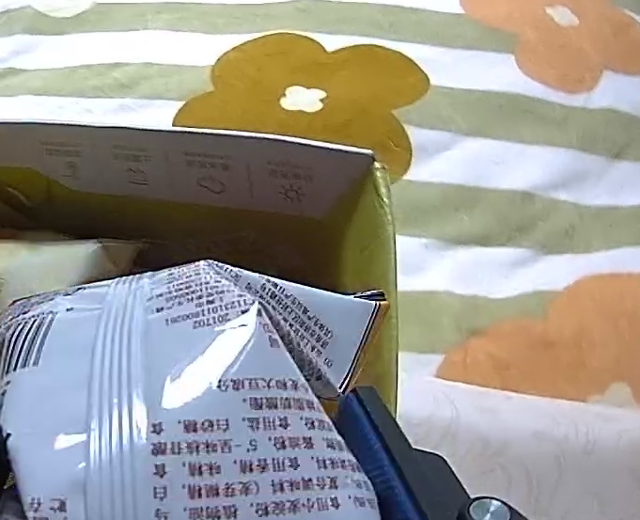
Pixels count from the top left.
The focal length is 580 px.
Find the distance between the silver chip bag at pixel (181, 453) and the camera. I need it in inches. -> 3.3
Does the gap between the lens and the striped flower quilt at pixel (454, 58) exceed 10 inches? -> yes
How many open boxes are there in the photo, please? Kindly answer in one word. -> One
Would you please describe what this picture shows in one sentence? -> An open box with a green inside holds shiny printed packages and rests on a striped fabric with large orange and brownish-yellow flowers, with part of a dark gripper at the bottom edge.
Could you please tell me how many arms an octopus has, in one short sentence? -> An octopus has eight arms.
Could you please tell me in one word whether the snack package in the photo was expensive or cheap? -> Unknown
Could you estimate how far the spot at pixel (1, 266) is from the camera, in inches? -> 8.4
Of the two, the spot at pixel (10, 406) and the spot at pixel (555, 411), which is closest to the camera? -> spot at pixel (10, 406)
